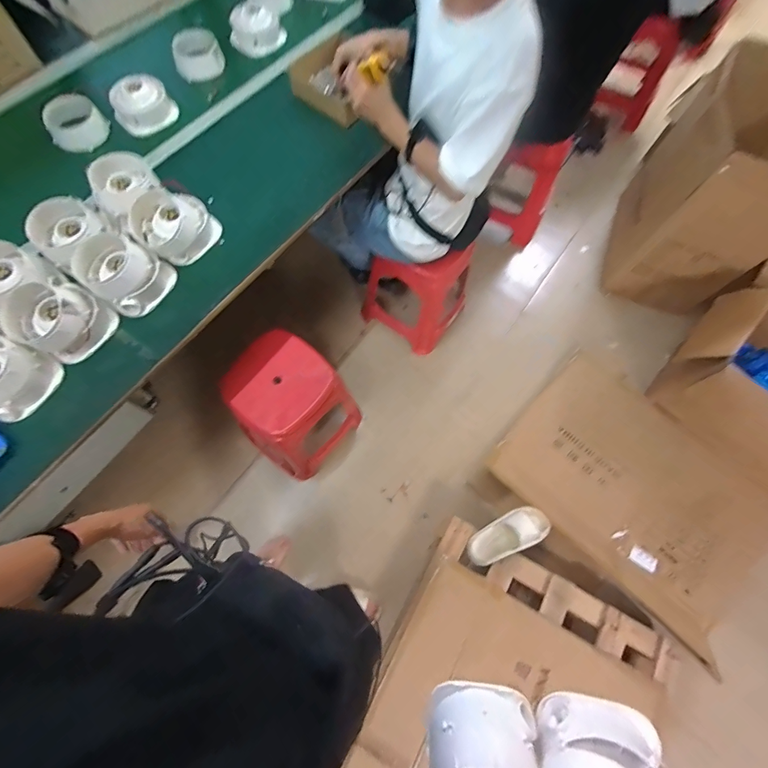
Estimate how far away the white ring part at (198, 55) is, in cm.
103.9
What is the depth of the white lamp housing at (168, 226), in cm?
82.6
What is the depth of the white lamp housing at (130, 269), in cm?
77.8
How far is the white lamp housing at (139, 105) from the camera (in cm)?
97.5
